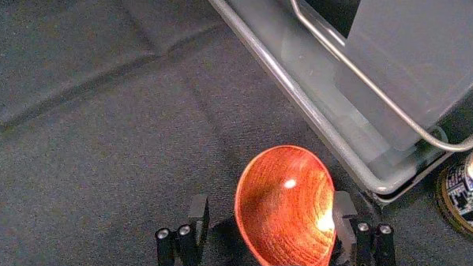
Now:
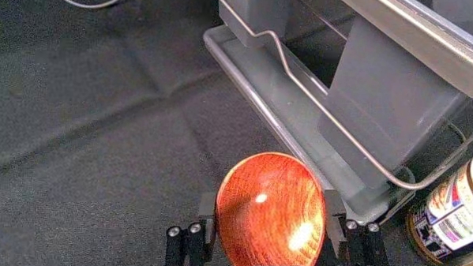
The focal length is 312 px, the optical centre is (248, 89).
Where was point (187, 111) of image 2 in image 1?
[185, 69]
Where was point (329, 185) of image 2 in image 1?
[347, 146]
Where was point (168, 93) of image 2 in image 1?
[164, 49]
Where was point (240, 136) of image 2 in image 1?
[245, 94]
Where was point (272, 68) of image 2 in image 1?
[281, 19]
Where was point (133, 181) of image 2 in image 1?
[127, 147]
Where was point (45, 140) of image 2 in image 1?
[31, 105]
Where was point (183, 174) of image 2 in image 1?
[182, 138]
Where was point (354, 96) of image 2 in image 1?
[381, 39]
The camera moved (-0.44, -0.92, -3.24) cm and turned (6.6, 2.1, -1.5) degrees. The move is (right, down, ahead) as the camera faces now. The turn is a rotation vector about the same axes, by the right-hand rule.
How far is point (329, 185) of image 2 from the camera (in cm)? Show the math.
In image 1: (347, 146)
Lens distortion: small
Corrected for the turn = (347, 146) rotated by (-6.6, -2.1, 1.5) degrees = (335, 186)
Parallax in x = 335 - 329 = 6 px, too small to triangulate
Depth by eye: about 22.6 cm
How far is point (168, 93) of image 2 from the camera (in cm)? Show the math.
In image 1: (164, 49)
Lens distortion: small
Corrected for the turn = (164, 49) rotated by (-6.6, -2.1, 1.5) degrees = (153, 83)
Parallax in x = 153 - 168 = -15 px
Pixels from centre = 153 - 248 = -95 px
Depth = (focal length * move right - pixels from centre * move ahead) / parallax = (312 * (-0.44) - (-95) * (-3.24)) / (-15) = (-137.28 - 307.8) / (-15) = -445.08 / (-15) = 29.7 cm
